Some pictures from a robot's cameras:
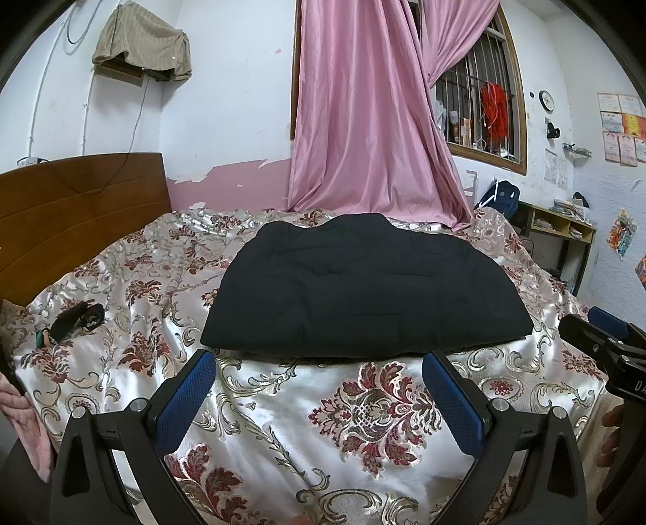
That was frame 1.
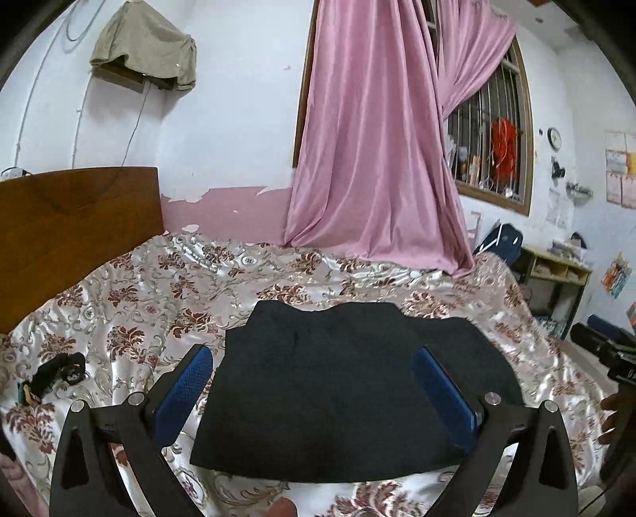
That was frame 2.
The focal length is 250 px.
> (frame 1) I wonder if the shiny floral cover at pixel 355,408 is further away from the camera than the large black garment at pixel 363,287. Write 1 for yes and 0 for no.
0
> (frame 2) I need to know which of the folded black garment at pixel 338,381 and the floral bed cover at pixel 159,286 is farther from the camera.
The floral bed cover, it's more distant.
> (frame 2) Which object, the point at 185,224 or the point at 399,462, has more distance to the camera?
The more distant is the point at 185,224.
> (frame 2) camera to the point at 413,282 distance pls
I'd say 93.9 centimeters.
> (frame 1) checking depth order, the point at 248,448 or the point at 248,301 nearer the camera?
the point at 248,448
